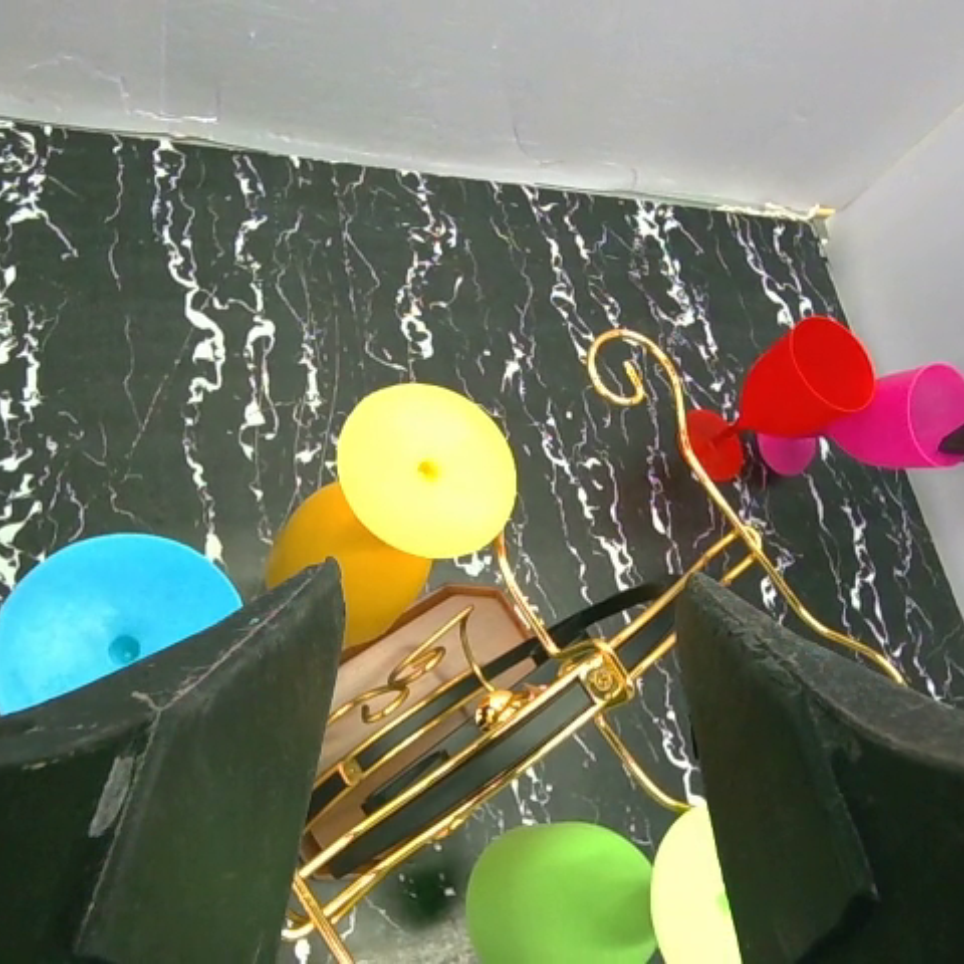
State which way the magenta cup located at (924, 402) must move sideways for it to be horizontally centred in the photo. left
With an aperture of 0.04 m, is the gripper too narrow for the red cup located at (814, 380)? yes
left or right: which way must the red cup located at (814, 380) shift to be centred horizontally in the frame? left
